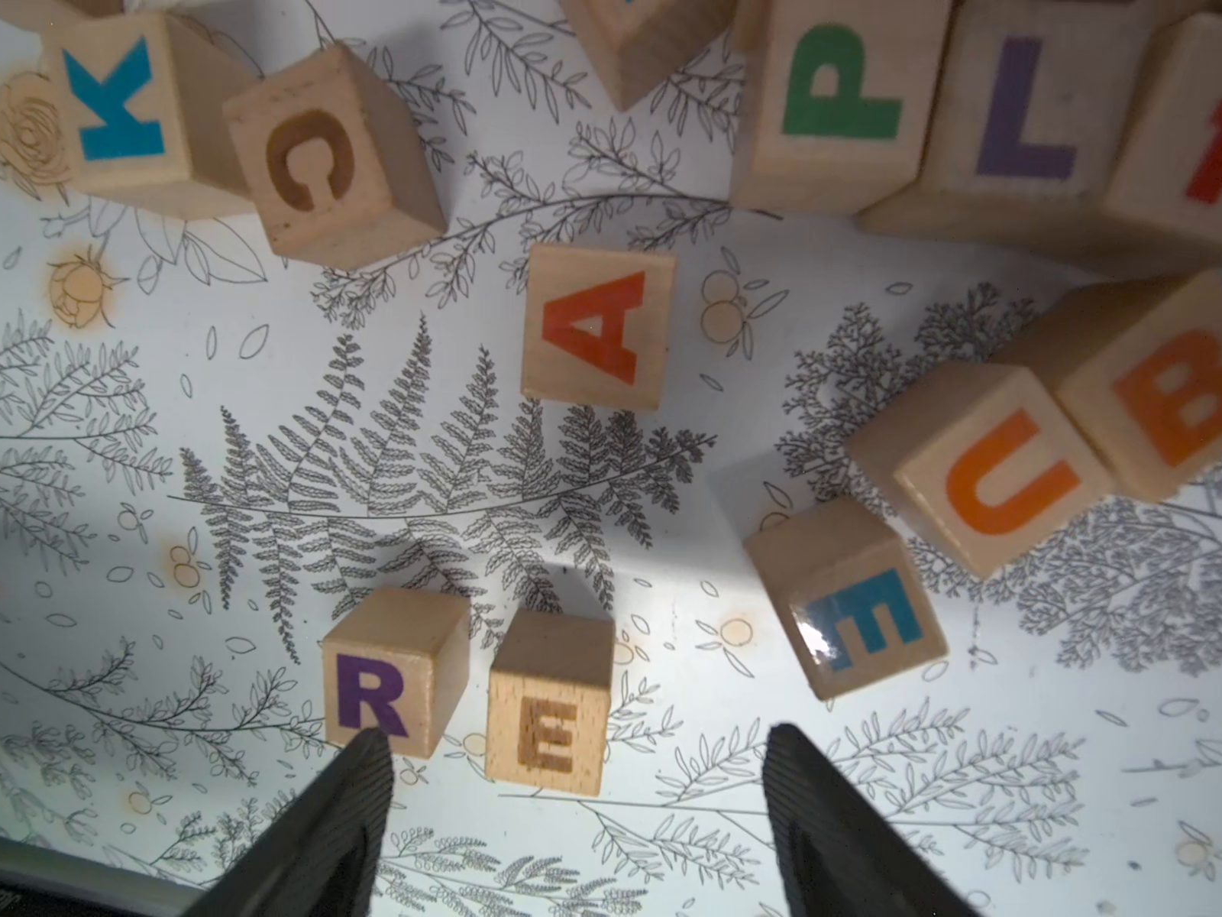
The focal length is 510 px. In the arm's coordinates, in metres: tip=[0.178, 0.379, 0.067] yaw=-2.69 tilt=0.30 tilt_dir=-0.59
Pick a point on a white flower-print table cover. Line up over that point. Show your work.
White flower-print table cover: pixel (160, 437)
Going straight down, the gripper lands at: (596, 642)
Gap right in the image: about -0.136 m
Gap up in the image: about 0.044 m
Image right, in the arm's axes = (cos(yaw), sin(yaw)) = (cos(-2.69), sin(-2.69)) = (-0.900, -0.436)
Image up, in the arm's axes = (-sin(yaw), cos(yaw)) = (0.436, -0.900)
Move = gap right * image right + gap up * image up = -0.136 * (-0.900, -0.436) + 0.044 * (0.436, -0.900) = (0.142, 0.020) m
Goal = tip + move = (0.178, 0.379) + (0.142, 0.020) = (0.320, 0.399) m
Length of the move = sqrt(0.142^2 + 0.020^2) = 0.143 m
Lined up before moving (within 0.02 m)? 0.143 >= 0.02, so no
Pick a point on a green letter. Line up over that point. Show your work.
Green letter: pixel (826, 116)
Going straight down, the gripper lands at: (596, 642)
Gap right in the image: about 0.041 m
Gap up in the image: about 0.108 m
Image right, in the arm's axes = (cos(yaw), sin(yaw)) = (cos(-2.69), sin(-2.69)) = (-0.900, -0.436)
Image up, in the arm's axes = (-sin(yaw), cos(yaw)) = (0.436, -0.900)
Move = gap right * image right + gap up * image up = 0.041 * (-0.900, -0.436) + 0.108 * (0.436, -0.900) = (0.010, -0.115) m
Goal = tip + move = (0.178, 0.379) + (0.010, -0.115) = (0.188, 0.264) m
Length of the move = sqrt(0.010^2 + (-0.115)^2) = 0.115 m
Lined up before moving (within 0.02 m)? 0.115 >= 0.02, so no
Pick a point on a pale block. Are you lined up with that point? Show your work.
Pale block: pixel (836, 568)
Going straight down, the gripper lands at: (596, 642)
Gap right in the image: about 0.052 m
Gap up in the image: about 0.027 m
Image right, in the arm's axes = (cos(yaw), sin(yaw)) = (cos(-2.69), sin(-2.69)) = (-0.900, -0.436)
Image up, in the arm's axes = (-sin(yaw), cos(yaw)) = (0.436, -0.900)
Move = gap right * image right + gap up * image up = 0.052 * (-0.900, -0.436) + 0.027 * (0.436, -0.900) = (-0.035, -0.047) m
Goal = tip + move = (0.178, 0.379) + (-0.035, -0.047) = (0.143, 0.332) m
Length of the move = sqrt((-0.035)^2 + (-0.047)^2) = 0.059 m
Lined up (within 0.02 m)? 0.059 >= 0.02, so no
